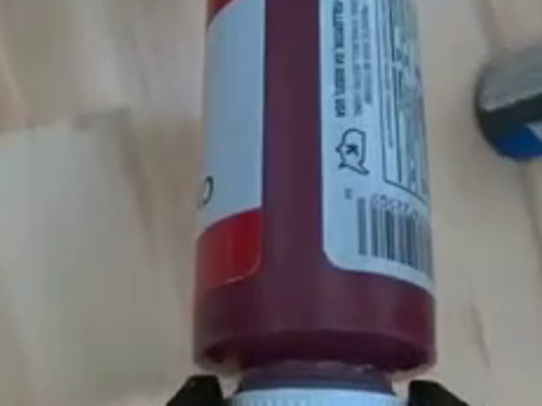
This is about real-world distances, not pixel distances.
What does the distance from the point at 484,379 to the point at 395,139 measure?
0.151 metres

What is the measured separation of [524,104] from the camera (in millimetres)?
219

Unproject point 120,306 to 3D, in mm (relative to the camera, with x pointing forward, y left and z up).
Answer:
(205, 41, -28)

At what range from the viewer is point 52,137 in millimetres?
205

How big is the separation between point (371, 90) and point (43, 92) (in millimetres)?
122

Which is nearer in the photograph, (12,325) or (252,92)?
(252,92)

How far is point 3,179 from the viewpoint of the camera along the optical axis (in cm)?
20.0

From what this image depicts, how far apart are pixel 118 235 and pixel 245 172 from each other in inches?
4.34

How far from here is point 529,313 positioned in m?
0.242

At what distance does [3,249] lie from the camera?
0.198m

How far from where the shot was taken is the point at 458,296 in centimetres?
23.6

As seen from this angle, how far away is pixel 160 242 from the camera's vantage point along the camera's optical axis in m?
0.210

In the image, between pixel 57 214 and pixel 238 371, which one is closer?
pixel 238 371

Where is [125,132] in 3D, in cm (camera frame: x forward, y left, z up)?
(21.0, 4.0, 1.9)

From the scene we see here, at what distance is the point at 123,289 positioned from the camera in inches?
8.11

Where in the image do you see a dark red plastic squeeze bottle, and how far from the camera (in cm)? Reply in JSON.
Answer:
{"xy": [310, 116], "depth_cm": 10.5}

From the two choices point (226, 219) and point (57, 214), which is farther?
point (57, 214)

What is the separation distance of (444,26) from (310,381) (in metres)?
0.172
